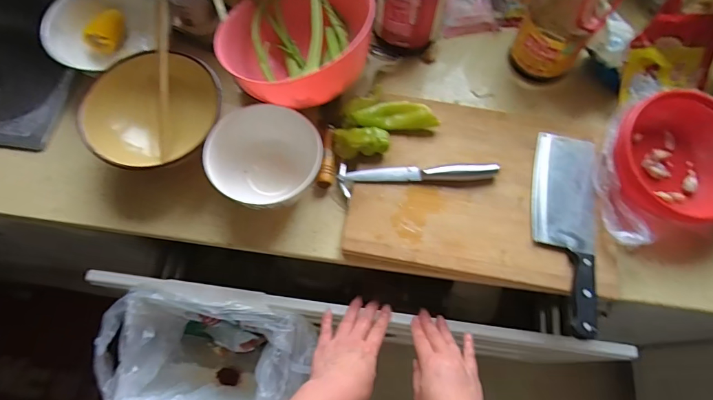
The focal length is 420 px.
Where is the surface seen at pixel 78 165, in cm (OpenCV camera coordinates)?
(-38.2, -4.8, 57.3)

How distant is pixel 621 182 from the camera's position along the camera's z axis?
53.5cm

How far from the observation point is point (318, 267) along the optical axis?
839mm

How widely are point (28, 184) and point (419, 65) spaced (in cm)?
59.3

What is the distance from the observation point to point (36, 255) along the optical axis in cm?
118.8

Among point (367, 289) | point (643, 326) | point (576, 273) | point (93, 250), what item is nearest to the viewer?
point (576, 273)

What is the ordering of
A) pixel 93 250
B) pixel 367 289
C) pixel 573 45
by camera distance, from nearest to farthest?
1. pixel 573 45
2. pixel 367 289
3. pixel 93 250

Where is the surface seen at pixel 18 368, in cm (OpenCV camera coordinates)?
(-95.8, 47.9, 117.9)

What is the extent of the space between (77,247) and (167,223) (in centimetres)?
87.6

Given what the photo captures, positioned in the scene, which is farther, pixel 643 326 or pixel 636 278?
pixel 643 326

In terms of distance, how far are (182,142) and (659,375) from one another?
113.2 cm

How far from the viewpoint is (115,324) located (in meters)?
0.582

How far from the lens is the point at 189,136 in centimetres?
61.2

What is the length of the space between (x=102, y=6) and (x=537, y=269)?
734 millimetres

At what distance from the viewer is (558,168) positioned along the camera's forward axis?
1.859 feet

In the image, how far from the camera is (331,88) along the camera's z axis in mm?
529

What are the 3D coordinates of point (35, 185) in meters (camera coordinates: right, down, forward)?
(-0.445, -0.021, 0.577)

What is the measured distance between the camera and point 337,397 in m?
0.428

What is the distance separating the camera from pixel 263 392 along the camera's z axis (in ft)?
1.765

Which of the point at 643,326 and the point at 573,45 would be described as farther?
the point at 643,326

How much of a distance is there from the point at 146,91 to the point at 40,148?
17.8 centimetres

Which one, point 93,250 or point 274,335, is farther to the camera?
point 93,250

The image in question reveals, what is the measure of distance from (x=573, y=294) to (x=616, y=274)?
0.237ft
